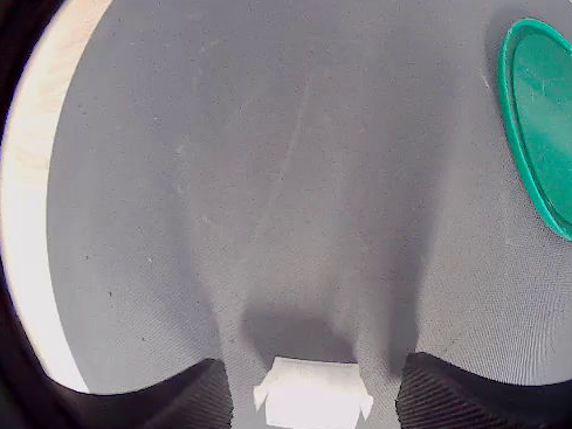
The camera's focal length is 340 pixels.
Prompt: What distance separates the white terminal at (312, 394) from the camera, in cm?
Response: roughly 6.6 centimetres

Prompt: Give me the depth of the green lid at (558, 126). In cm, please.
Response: roughly 6.8 centimetres

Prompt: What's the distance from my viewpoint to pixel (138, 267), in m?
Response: roughly 0.090 metres

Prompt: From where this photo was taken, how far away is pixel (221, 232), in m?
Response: roughly 0.085 metres

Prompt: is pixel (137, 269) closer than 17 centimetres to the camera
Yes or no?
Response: yes

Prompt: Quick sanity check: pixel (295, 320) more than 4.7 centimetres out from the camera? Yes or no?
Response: yes

